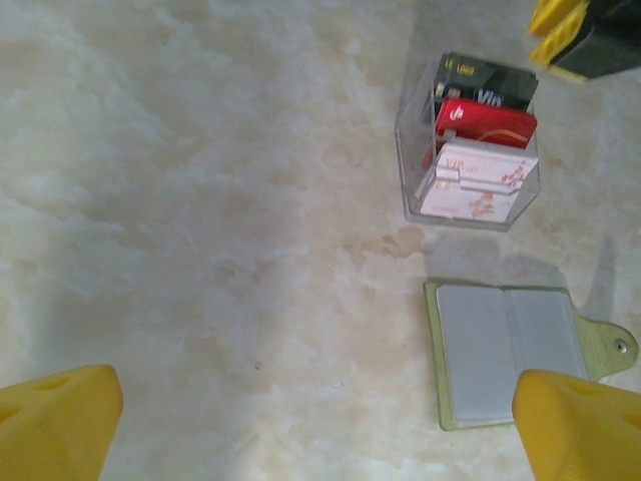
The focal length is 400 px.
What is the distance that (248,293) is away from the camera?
0.275 meters

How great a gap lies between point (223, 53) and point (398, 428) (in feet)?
1.079

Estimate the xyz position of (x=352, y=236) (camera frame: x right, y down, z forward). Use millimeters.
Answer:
(30, -5, 313)

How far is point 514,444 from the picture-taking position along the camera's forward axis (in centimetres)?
29.2

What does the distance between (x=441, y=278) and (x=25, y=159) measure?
12.45 inches

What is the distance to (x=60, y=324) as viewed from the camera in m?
0.236

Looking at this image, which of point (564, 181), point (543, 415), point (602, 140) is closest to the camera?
point (543, 415)

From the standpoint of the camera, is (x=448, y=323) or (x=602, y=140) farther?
(x=602, y=140)

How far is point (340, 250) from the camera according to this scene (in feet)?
1.004

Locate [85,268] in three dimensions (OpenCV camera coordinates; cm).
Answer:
(-14.6, 1.5, 25.0)

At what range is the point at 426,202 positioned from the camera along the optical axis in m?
0.319

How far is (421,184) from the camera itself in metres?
0.320

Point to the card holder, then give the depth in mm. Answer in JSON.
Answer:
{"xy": [511, 351], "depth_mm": 304}

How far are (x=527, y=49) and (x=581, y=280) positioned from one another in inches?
11.20

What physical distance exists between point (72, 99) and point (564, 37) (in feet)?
1.103

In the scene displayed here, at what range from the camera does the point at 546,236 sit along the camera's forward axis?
37.3 cm

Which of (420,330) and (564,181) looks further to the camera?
(564,181)

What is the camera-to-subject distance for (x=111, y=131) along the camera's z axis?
0.937 ft
